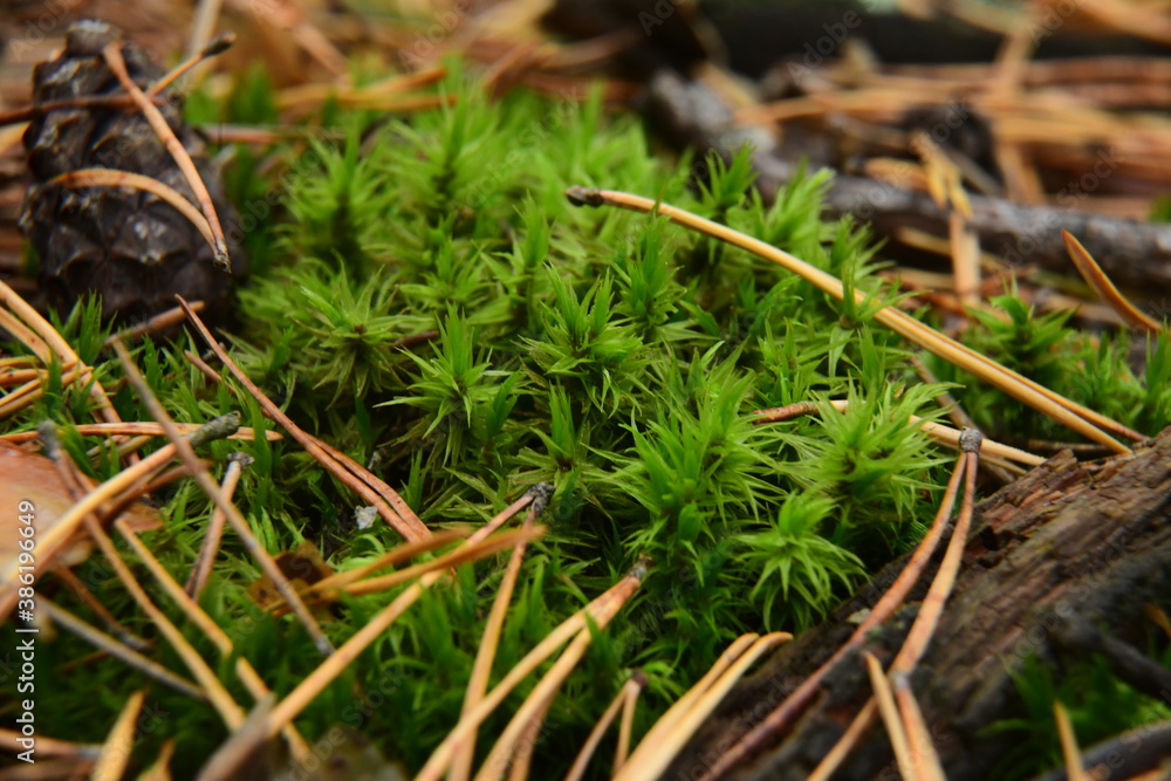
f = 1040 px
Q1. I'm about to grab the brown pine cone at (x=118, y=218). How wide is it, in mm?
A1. 24 millimetres

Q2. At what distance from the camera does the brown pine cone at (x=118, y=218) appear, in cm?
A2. 12.6 centimetres

